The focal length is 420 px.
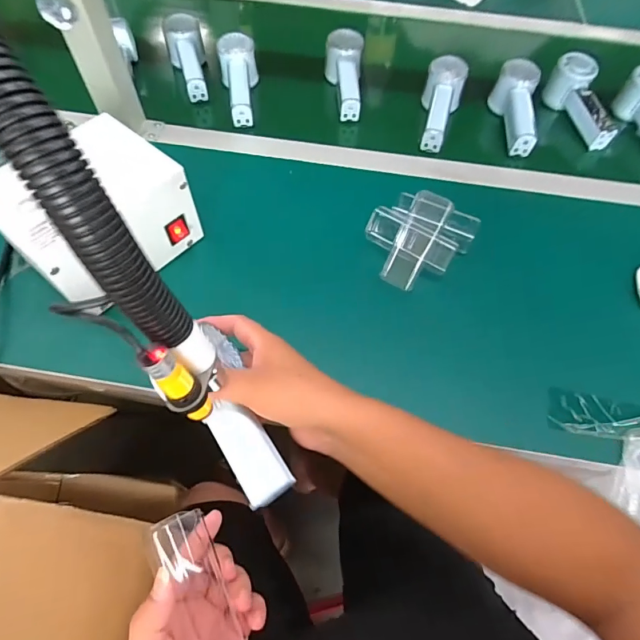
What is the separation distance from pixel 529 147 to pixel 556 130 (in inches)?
6.36

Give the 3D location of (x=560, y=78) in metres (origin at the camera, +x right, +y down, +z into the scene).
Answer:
(0.371, -0.373, 0.645)

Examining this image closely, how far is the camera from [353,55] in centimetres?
63.6

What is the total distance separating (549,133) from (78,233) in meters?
0.760

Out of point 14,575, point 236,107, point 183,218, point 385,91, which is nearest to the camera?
point 14,575

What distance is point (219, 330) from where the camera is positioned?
370mm

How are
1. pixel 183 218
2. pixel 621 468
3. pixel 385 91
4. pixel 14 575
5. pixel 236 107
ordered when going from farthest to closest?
pixel 385 91 → pixel 236 107 → pixel 183 218 → pixel 621 468 → pixel 14 575

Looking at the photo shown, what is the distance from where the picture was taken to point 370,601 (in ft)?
1.698

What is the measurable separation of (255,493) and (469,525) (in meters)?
0.148

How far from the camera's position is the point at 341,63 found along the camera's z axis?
0.636 metres

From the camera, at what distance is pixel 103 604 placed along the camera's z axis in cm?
29.1

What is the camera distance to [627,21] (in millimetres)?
1178

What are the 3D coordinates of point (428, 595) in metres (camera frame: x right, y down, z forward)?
(0.129, 0.330, 0.498)

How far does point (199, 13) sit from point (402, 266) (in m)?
1.090

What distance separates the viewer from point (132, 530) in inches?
12.61

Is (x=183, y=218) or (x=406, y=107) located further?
(x=406, y=107)

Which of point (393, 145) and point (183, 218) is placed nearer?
point (183, 218)

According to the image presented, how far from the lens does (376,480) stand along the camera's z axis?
12.01 inches

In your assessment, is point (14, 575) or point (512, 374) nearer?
point (14, 575)

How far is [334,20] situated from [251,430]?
0.935 m

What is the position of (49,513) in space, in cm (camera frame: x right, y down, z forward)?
(-18.0, 12.9, 27.8)

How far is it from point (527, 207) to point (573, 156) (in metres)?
0.184

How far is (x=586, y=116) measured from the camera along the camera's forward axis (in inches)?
23.88
